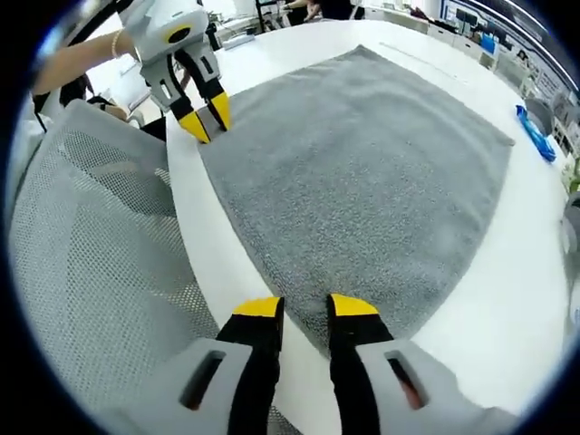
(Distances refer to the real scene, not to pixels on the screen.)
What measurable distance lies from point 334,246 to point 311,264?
2.1cm

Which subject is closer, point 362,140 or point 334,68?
point 362,140

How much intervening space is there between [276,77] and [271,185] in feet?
0.742

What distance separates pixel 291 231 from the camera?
14.6cm

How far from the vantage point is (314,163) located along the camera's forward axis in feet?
0.560

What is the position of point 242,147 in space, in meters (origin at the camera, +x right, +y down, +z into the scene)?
(-0.062, -0.071, 0.194)

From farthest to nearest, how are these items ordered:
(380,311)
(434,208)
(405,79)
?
(405,79) → (434,208) → (380,311)

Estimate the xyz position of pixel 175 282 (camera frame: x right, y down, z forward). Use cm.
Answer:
(-10.4, 5.9, 12.9)

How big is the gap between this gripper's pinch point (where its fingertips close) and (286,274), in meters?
0.024

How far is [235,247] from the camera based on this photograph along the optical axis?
0.483ft

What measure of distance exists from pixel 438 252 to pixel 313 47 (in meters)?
0.485

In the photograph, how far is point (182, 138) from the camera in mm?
229

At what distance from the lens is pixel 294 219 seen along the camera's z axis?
15.0 centimetres

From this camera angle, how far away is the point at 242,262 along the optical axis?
14.1cm

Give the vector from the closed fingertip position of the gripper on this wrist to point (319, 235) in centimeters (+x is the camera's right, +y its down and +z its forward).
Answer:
(0.4, -3.8, 1.5)

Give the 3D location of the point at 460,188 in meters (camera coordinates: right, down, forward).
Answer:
(0.161, -0.024, 0.140)

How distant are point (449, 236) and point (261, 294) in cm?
15.9

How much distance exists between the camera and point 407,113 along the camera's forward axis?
0.189m

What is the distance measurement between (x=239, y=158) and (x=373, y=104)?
0.175m

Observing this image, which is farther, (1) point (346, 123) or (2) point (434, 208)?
(1) point (346, 123)

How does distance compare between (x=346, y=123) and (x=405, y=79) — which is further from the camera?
(x=405, y=79)

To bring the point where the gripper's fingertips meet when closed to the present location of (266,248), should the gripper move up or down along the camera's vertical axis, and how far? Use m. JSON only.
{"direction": "up", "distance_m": 0.028}

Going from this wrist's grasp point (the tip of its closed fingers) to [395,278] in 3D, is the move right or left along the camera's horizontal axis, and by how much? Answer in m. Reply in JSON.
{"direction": "right", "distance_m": 0.058}

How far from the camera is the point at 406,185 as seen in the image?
0.489 feet

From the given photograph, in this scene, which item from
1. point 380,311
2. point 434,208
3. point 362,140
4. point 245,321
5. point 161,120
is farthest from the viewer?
point 161,120

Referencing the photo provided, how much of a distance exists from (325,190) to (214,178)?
114 mm

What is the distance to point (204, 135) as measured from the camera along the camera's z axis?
19.1cm
